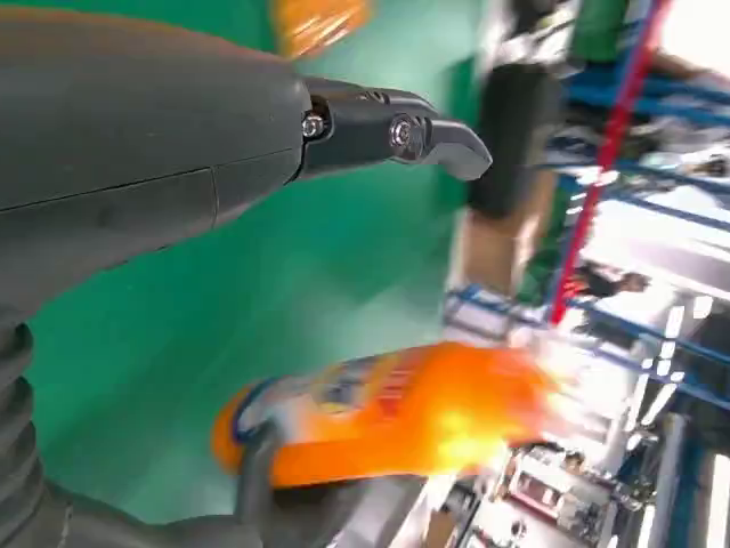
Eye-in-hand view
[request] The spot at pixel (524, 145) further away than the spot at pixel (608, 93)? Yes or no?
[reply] No.
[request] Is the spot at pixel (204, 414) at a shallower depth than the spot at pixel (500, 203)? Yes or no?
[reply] Yes.
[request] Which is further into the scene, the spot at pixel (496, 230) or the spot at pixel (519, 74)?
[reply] spot at pixel (496, 230)
